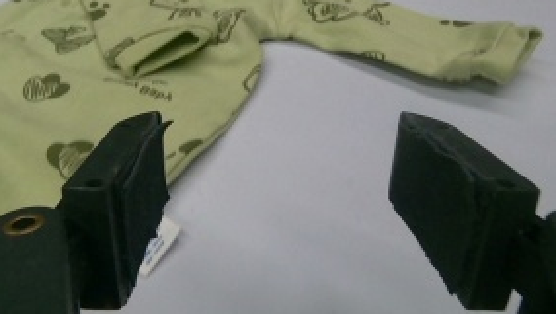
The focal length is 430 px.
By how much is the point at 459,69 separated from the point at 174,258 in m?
0.195

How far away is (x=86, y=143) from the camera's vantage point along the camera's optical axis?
21.4 centimetres

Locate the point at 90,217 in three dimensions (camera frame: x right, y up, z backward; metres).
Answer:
(-0.031, -0.010, -0.068)

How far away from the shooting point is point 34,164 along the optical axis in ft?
0.671

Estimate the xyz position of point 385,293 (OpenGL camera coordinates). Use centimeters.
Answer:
(4.1, -5.3, -17.2)

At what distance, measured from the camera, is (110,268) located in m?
0.071

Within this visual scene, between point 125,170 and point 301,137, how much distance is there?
0.547ft

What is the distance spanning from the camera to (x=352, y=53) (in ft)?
0.977

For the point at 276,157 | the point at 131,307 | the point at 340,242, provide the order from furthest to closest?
1. the point at 276,157
2. the point at 340,242
3. the point at 131,307

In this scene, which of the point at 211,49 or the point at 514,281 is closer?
the point at 514,281

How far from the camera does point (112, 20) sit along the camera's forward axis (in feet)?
1.026

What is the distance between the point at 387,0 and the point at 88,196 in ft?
1.136

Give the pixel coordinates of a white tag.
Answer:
(157, 246)

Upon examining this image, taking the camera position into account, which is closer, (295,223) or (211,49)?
(295,223)

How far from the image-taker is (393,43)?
0.284 metres

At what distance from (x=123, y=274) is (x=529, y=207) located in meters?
0.069

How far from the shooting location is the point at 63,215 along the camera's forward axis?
68 mm

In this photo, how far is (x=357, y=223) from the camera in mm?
196
